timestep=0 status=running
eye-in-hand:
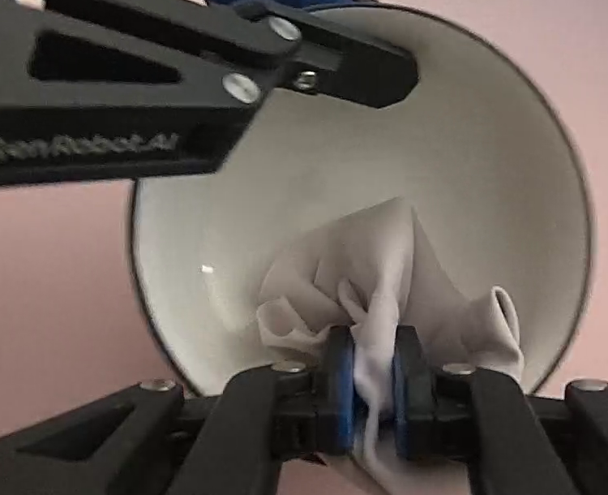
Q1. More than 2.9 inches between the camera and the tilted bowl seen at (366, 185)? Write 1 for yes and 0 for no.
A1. 1

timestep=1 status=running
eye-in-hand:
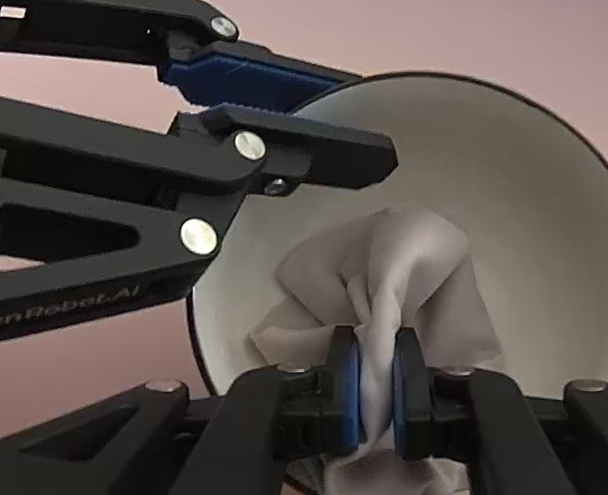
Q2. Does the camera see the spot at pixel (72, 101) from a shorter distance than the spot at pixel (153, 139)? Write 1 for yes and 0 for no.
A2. 0

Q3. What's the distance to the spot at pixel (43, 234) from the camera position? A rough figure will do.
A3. 4 inches.

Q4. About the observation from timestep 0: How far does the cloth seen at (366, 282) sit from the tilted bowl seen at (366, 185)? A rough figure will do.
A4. 1 inch.

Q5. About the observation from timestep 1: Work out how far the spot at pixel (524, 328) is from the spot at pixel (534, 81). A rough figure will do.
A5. 7 inches.

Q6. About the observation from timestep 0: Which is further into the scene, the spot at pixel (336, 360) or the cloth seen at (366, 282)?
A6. The cloth seen at (366, 282).

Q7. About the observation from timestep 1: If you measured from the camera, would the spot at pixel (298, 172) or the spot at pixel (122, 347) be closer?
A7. The spot at pixel (298, 172).

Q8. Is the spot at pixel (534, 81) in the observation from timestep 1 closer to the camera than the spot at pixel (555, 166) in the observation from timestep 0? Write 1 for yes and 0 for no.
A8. 0

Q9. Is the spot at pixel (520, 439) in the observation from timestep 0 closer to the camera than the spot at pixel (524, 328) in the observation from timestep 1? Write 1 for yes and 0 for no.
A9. 1

